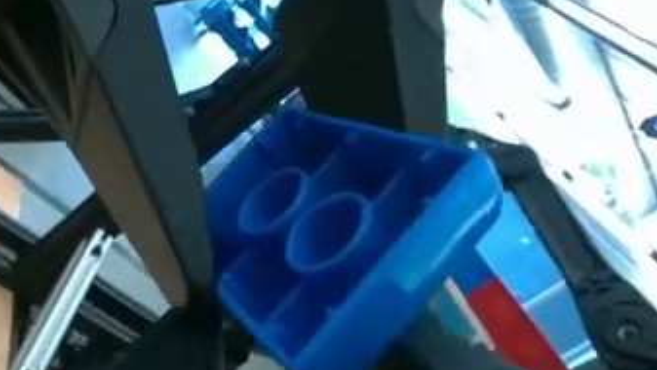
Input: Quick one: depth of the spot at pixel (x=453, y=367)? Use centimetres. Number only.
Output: 7.6
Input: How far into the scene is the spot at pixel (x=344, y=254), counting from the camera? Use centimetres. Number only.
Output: 8.3
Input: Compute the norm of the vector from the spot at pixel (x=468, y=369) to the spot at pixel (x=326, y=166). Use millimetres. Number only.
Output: 36
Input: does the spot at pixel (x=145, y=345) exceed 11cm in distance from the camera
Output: No
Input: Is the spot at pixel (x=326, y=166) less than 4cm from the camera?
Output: No
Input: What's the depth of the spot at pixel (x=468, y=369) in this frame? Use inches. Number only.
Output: 3.0
